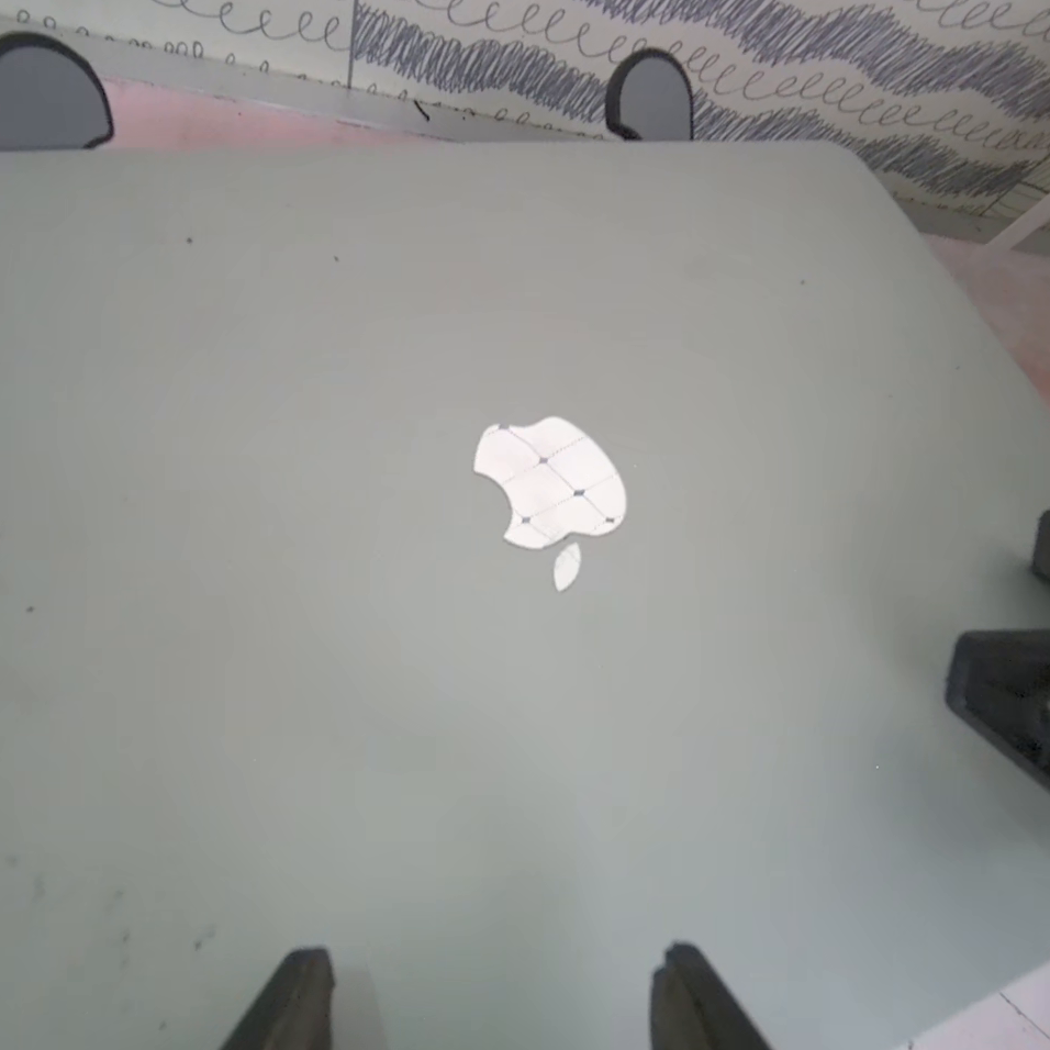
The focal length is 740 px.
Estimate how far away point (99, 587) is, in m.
0.123
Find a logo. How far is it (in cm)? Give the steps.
Position in the image: (560, 483)
Edges: (536, 423), (563, 540)
Apparent span = sqrt((563 - 536)^2 + (540 - 423)^2) = 120 px
Physical span ≈ 2.6 cm
Distance = focal length * physical span / apparent span = 740 * 2.6 / 120 = 16.0 cm
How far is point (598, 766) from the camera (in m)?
0.127
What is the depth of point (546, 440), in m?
0.159
